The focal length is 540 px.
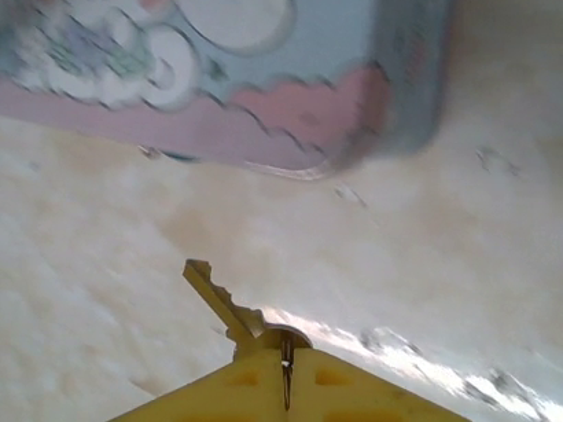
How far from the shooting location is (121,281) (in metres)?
0.260

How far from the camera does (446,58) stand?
173mm

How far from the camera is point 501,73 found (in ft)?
0.543

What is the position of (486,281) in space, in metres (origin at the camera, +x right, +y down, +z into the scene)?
(0.067, 0.023, 0.176)

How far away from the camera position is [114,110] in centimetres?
14.8

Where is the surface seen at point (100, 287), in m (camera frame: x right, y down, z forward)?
(-0.088, 0.037, 0.268)

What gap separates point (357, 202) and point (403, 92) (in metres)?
0.066

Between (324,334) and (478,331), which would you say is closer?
(478,331)

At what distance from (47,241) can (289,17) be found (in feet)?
0.712

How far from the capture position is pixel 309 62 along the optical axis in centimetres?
11.7

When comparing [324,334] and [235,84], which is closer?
[235,84]

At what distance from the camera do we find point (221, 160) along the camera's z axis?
0.132 m

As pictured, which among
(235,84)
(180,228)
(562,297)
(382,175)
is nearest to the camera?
(235,84)

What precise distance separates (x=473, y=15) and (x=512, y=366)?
11.3 centimetres

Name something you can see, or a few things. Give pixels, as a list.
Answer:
- small thin metallic key (220, 304)

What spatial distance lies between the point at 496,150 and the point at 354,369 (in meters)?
0.111

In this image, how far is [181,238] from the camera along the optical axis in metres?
0.239

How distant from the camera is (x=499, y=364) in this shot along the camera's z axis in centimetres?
17.7
